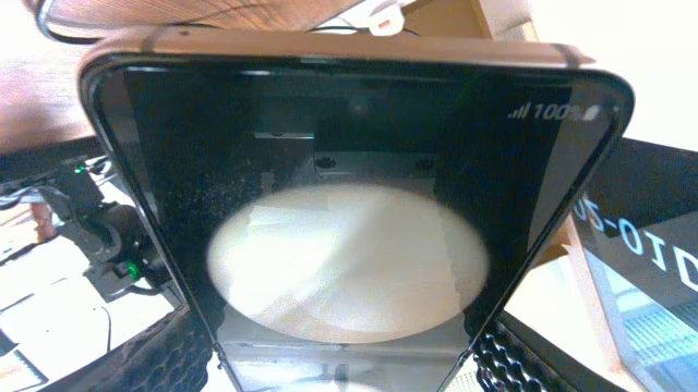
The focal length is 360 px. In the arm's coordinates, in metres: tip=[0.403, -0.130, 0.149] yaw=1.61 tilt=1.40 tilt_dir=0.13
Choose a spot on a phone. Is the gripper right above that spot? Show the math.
Phone: at (354, 169)
Where the gripper would land: (346, 321)
Offset right in the picture ≈ 0.023 m
Offset up in the picture ≈ 0.027 m
Picture right, in the arm's axes = (cos(yaw), sin(yaw)) = (cos(1.61), sin(1.61)) = (-0.039, 0.999)
Picture up, in the arm's axes = (-sin(yaw), cos(yaw)) = (-0.999, -0.039)
Move = offset right × picture right + offset up × picture up = 0.023 × (-0.039, 0.999) + 0.027 × (-0.999, -0.039) = (-0.028, 0.022) m
Target = tip + move = (0.403, -0.130) + (-0.028, 0.022) = (0.375, -0.108) m
Distance to move = √((-0.028)² + 0.022²) = 0.036 m
Lined up (within 0.02 m)? 0.036 ≥ 0.02, so no
